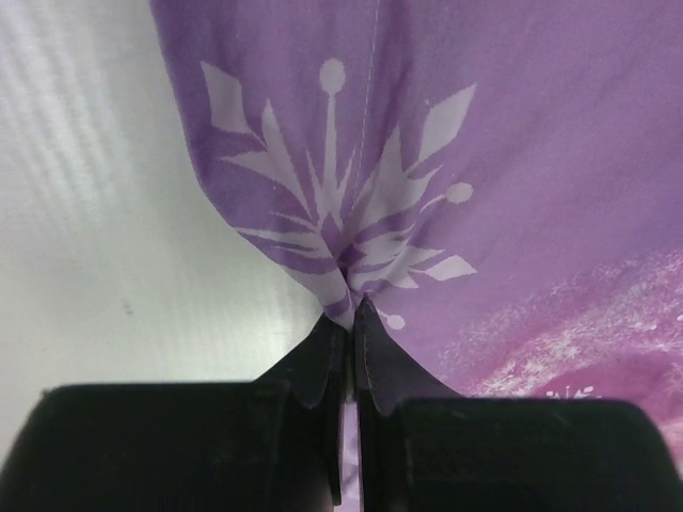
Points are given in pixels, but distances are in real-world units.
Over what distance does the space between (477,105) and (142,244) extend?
9.3 centimetres

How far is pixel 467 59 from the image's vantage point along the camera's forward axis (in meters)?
0.095

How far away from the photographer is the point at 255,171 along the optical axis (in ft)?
0.339

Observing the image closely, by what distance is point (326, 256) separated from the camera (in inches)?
4.79

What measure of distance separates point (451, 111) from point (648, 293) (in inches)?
4.56

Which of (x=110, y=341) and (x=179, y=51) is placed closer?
(x=179, y=51)

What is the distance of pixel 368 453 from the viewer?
0.056 metres

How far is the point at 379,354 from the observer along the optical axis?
0.094 metres

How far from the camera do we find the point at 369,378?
81mm

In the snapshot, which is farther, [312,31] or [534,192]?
[534,192]

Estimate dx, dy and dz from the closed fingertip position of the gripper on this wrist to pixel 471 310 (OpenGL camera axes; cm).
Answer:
(4.5, -0.1, -0.4)

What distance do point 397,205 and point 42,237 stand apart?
92 mm

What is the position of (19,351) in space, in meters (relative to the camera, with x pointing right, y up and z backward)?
(-0.098, -0.028, -0.124)

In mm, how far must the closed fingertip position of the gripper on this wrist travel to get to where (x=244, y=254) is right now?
48

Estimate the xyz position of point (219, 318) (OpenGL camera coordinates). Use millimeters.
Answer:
(-41, -20, -133)

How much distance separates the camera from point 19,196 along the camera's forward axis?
9.4 cm

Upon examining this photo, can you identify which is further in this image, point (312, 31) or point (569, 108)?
point (569, 108)

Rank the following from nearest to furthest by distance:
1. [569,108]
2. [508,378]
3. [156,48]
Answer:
1. [156,48]
2. [569,108]
3. [508,378]

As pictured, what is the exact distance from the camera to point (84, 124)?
8.7 cm

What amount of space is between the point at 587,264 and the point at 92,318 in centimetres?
16.2

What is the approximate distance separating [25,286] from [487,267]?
5.36 inches

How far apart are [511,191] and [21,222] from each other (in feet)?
0.421

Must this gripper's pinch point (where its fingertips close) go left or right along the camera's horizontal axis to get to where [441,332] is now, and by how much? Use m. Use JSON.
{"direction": "right", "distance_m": 0.035}

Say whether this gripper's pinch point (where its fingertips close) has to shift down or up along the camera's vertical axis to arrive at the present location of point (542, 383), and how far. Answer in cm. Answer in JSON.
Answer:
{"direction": "down", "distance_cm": 3.8}

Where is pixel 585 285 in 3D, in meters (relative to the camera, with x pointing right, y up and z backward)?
(0.088, -0.011, -0.153)

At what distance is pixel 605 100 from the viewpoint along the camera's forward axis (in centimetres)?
10.6

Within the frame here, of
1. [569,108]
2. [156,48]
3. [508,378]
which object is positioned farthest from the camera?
[508,378]
